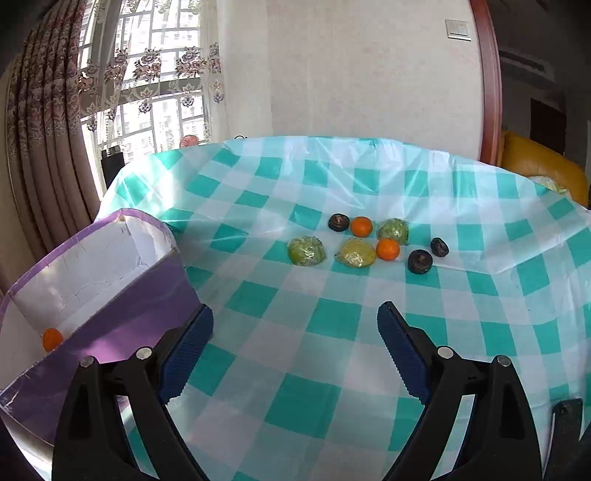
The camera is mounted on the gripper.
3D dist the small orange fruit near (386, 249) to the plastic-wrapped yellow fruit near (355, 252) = 0.051 m.
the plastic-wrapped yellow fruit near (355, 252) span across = 0.055 m.
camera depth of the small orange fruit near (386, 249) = 0.335 m.
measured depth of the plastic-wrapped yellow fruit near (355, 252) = 0.336 m.
